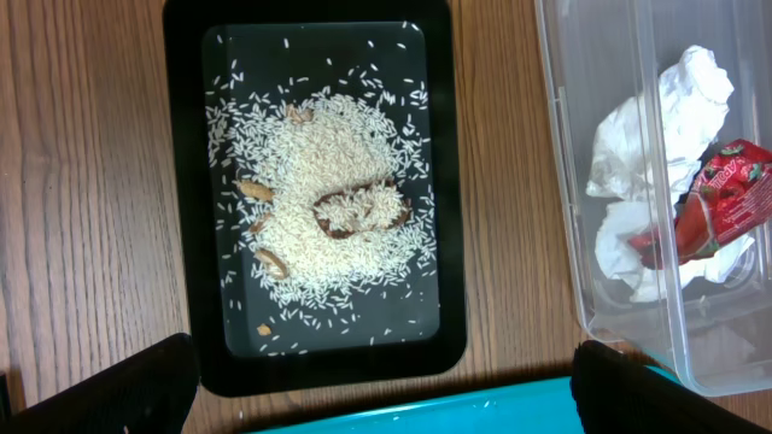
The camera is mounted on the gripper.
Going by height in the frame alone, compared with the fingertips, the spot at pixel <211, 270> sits higher.
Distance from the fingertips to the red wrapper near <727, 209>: 33.9 cm.
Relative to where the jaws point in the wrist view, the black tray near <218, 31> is 7.0 cm up.
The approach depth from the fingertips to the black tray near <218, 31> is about 24.3 cm.
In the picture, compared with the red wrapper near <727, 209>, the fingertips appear lower.
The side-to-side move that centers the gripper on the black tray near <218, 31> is 12.3 cm left.
